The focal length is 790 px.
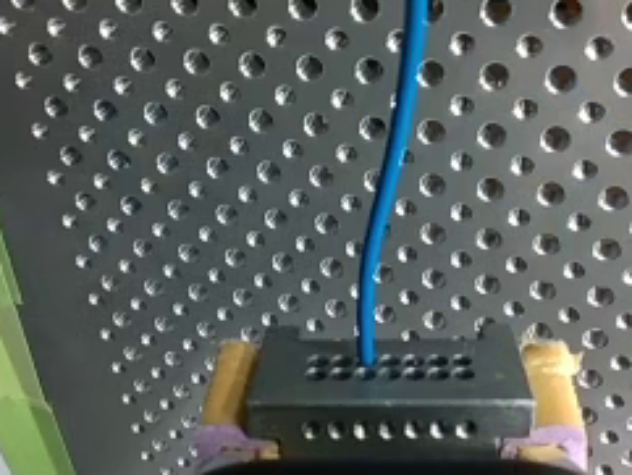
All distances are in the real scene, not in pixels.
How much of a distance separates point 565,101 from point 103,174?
17.5 centimetres

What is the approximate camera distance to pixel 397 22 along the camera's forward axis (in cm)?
24.3

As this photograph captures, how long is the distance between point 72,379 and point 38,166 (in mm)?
120

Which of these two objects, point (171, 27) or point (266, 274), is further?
point (266, 274)

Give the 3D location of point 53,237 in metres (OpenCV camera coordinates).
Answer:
(-0.109, 0.000, 0.341)

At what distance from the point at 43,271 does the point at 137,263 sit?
0.161 feet

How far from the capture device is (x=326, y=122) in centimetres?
27.4

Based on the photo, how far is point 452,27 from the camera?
0.783ft

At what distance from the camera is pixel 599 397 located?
0.30 metres

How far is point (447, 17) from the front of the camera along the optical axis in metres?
0.24

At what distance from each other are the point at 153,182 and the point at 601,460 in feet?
0.70

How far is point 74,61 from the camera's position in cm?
28.9

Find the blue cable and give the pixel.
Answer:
(402,119)

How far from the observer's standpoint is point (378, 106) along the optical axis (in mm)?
261

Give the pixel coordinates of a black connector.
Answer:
[389, 387]

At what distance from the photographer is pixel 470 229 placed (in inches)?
10.86

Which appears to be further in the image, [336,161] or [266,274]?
[266,274]

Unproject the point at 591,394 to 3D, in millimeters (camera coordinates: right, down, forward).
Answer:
(108, 62, 300)

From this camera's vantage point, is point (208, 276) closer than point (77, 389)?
Yes
